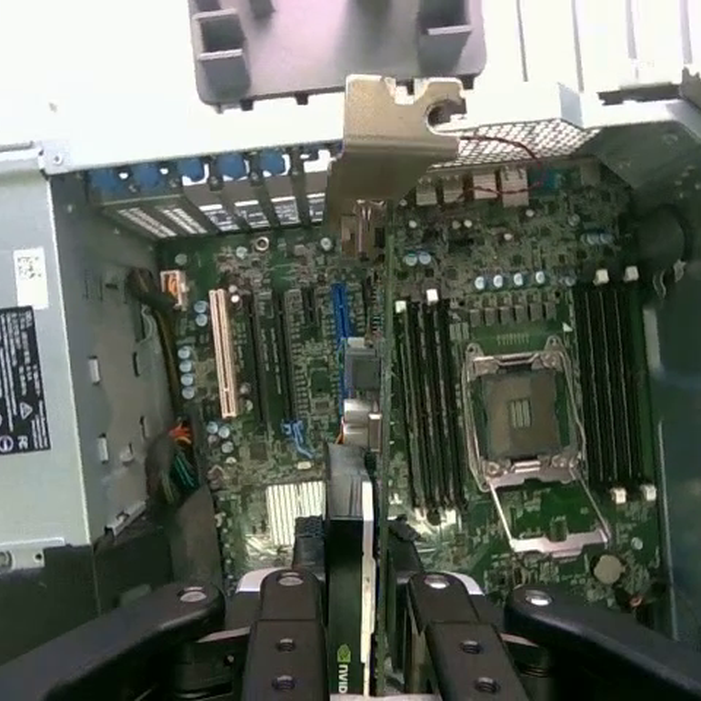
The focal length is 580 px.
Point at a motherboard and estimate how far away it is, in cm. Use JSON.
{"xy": [520, 460], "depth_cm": 39.4}
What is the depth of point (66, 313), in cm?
25.4
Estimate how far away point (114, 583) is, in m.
0.261
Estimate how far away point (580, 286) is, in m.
0.392
